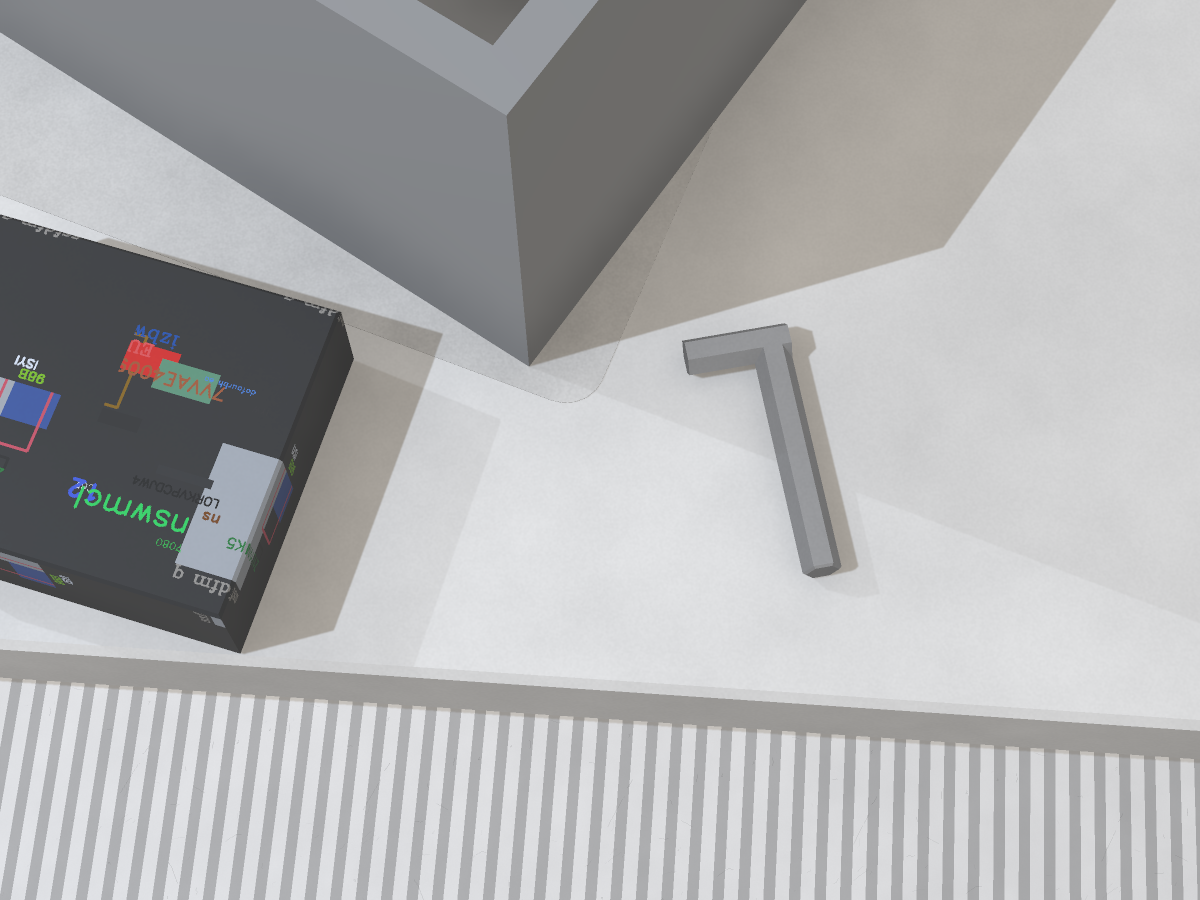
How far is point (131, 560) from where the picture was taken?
0.487 m

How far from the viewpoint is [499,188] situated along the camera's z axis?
45.4cm

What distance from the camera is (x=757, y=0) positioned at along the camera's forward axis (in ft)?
1.740

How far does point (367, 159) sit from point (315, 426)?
0.067 m

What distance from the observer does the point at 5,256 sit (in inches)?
20.24

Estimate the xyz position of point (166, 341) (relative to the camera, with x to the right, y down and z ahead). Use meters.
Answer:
(-0.099, -0.025, 0.506)

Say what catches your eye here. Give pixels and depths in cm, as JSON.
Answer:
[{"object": "hex key", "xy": [783, 431], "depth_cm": 51.9}]

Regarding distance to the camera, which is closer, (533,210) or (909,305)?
(533,210)

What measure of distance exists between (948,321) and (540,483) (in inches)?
4.21

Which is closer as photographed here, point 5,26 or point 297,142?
point 297,142

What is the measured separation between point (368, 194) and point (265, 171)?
4.2 centimetres

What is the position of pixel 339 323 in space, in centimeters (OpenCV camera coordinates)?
(-6.0, -2.9, 51.1)

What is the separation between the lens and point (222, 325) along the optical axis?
1.665ft

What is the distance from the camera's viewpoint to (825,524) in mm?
511

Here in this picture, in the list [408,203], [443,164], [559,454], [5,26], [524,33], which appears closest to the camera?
[524,33]

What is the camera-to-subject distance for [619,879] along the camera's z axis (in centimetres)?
143.2

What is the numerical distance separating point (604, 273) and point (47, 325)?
0.436 feet

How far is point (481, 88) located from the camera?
16.71 inches
